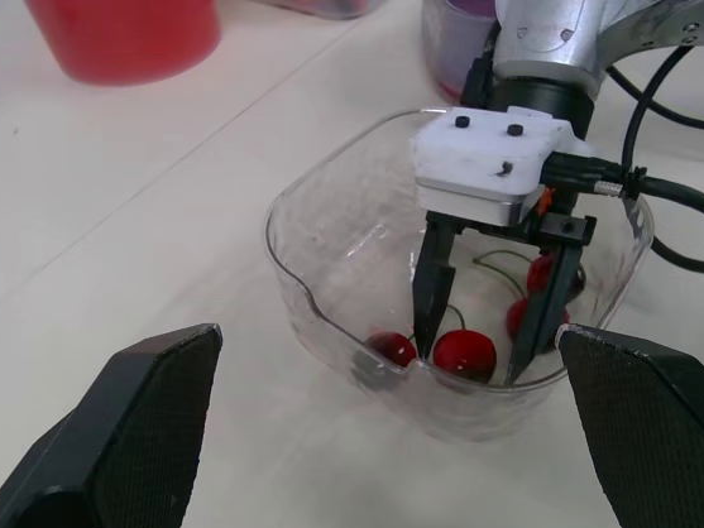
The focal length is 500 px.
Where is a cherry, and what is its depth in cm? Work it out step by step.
Pixel: (464, 354)
Endpoints: (437, 344), (495, 363)
Size in the image = sqrt((495 - 437)^2 + (363 - 344)^2) = 61 px
Actual size: about 2.9 cm
Distance from the camera = focal length * actual size / size in the image = 500 * 2.9 / 61 = 23.8 cm
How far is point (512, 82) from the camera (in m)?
0.209
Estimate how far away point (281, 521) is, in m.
0.221
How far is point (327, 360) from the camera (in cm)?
26.5
